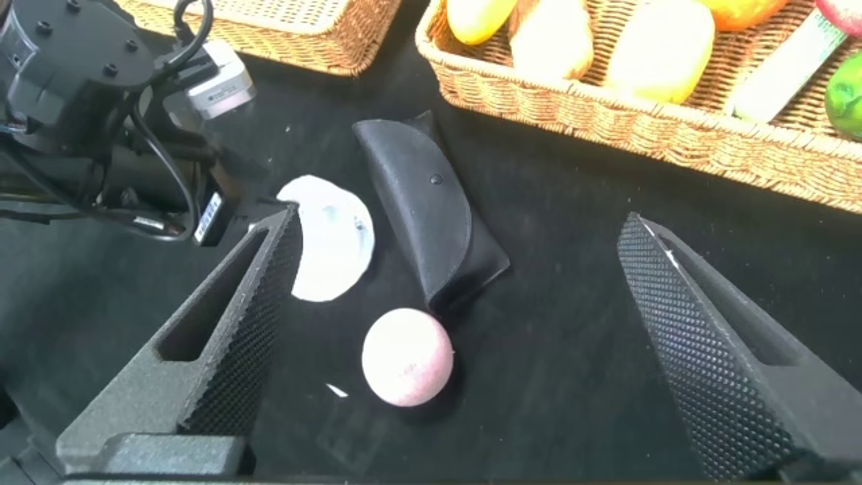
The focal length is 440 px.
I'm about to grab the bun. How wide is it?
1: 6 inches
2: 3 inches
2
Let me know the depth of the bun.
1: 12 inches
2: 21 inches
1
